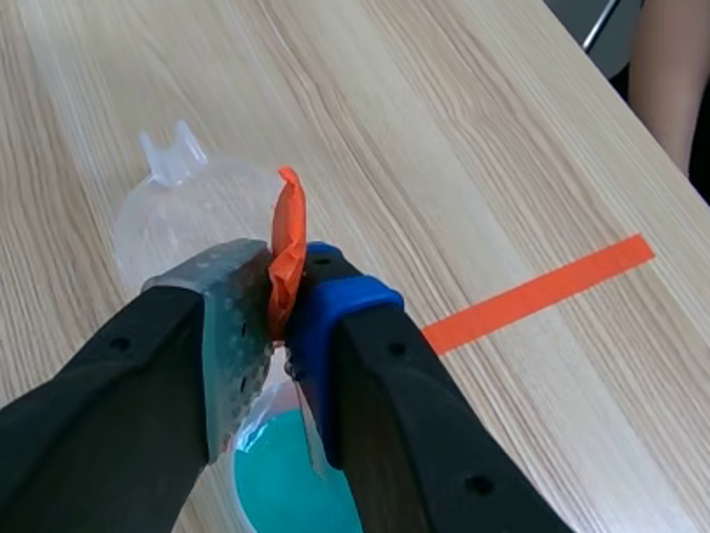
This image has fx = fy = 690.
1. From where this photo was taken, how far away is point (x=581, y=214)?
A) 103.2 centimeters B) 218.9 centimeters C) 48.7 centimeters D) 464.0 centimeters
C) 48.7 centimeters
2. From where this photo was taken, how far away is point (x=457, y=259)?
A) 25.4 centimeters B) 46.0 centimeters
B) 46.0 centimeters
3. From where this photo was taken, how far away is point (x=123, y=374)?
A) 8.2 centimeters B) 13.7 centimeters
A) 8.2 centimeters
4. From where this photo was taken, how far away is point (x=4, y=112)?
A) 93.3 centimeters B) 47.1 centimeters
B) 47.1 centimeters
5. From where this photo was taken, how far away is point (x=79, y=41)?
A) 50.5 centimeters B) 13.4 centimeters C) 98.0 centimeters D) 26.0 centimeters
A) 50.5 centimeters
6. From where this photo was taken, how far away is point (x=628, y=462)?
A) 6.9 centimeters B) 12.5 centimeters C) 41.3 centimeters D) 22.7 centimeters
C) 41.3 centimeters
